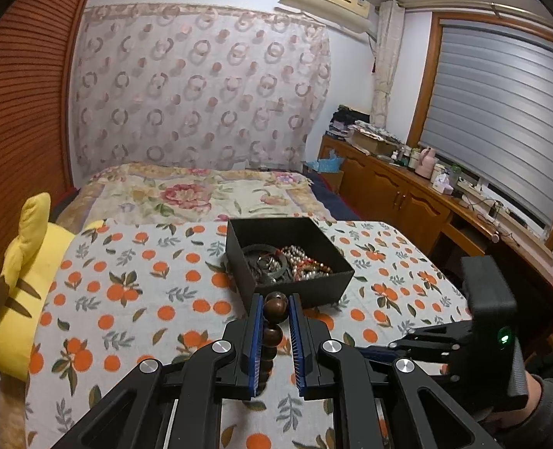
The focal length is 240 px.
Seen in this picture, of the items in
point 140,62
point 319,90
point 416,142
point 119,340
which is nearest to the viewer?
point 119,340

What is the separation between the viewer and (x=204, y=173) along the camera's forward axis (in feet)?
4.43

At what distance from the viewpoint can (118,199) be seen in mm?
884

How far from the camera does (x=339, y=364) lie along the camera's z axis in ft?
0.21

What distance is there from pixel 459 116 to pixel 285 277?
201.2 centimetres

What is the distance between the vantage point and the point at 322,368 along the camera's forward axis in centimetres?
6.8

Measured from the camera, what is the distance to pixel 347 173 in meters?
2.01

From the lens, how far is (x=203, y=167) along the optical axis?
208.5 centimetres

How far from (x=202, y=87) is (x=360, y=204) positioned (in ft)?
5.40

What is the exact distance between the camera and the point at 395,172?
1543 millimetres

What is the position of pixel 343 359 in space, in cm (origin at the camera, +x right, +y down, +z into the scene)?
(2.2, 4.4, 6.7)

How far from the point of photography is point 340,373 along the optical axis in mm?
62

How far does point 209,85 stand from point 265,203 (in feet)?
4.30

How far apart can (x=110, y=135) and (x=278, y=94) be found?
1534 millimetres

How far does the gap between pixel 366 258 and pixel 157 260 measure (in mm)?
346

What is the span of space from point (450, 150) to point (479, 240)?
2.822ft

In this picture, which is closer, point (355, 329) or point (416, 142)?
point (355, 329)

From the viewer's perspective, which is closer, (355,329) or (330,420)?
(330,420)

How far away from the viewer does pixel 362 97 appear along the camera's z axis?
2152mm

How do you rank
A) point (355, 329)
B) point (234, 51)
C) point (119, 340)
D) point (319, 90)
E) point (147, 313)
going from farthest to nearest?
point (319, 90), point (234, 51), point (355, 329), point (147, 313), point (119, 340)

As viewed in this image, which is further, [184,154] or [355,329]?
[184,154]

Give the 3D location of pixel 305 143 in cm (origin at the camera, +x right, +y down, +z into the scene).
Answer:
(28.0, -79.9, 222.6)

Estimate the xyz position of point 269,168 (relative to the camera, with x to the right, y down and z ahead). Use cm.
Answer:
(-7.0, -55.2, 228.7)
